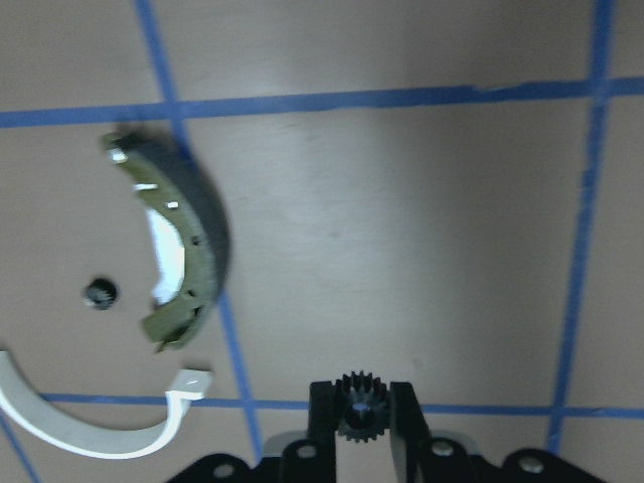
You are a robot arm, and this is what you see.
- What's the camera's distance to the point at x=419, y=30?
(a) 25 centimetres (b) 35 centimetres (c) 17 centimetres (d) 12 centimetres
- (a)
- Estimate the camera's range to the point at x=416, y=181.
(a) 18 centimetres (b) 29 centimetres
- (b)
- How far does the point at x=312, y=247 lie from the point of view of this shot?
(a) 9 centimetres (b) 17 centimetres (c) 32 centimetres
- (c)
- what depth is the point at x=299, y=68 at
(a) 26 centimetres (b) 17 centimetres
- (a)
